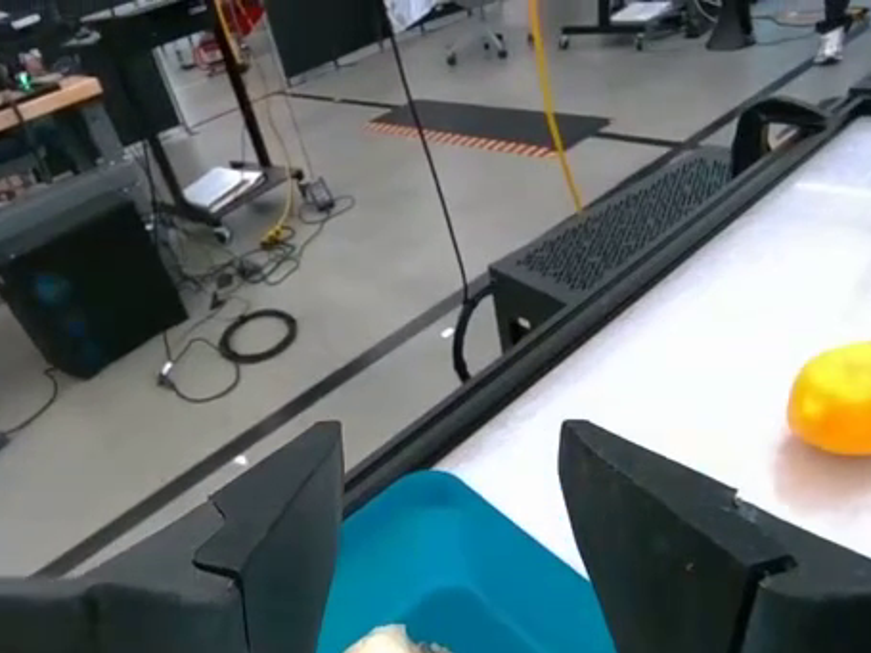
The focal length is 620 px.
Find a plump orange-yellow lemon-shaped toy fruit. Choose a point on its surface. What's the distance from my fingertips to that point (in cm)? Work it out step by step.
Where the fingertips would meet: at (453, 459), depth ≈ 11.0 cm
Plump orange-yellow lemon-shaped toy fruit: at (870, 385), depth ≈ 28.2 cm
Forward = object depth − fingertip depth = 28.2 − 11.0 = 17.2 cm
Right of the fingertips ≈ 20.8 cm
Down from the fingertips ≈ -0.3 cm
Total distance = √(forward² + right² + down²) = √(17.2² + 20.8² + (-0.3)²) = 27.0 cm
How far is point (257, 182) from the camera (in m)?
2.985
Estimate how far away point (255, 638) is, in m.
0.063
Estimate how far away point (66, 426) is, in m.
2.017
